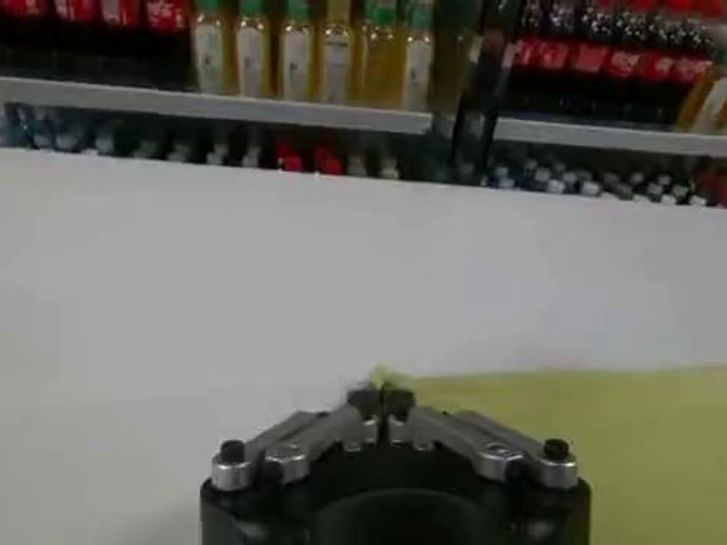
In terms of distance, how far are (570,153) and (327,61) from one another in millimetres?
681

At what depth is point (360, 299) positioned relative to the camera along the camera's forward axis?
0.941 ft

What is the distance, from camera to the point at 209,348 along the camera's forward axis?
0.775ft

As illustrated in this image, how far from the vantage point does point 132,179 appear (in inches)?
14.99

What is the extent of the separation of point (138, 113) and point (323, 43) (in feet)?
1.438

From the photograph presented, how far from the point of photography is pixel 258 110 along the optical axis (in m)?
0.852

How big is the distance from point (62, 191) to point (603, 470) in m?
0.380

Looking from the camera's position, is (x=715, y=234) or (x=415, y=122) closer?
(x=715, y=234)

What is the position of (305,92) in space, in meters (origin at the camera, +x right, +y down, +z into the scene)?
(-0.104, -0.322, 0.876)

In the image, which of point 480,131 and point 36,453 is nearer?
point 36,453

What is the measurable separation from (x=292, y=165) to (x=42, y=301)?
2.385 ft

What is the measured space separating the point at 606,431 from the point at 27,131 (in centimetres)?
114.9

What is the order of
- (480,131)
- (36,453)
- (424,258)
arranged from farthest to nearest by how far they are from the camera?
(480,131) → (424,258) → (36,453)

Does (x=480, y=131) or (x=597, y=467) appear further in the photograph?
(x=480, y=131)

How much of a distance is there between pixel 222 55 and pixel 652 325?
779 mm

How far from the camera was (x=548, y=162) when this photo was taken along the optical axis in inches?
46.34

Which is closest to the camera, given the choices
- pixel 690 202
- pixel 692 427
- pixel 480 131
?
pixel 692 427

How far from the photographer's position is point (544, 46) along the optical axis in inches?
35.43

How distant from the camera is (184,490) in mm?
174

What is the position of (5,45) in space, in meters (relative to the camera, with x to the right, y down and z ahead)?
(-0.582, -0.369, 0.774)

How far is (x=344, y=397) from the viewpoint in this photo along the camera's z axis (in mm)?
222

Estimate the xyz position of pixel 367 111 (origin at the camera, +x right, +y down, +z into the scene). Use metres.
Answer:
(0.007, -0.288, 0.880)

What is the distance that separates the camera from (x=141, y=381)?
8.41 inches
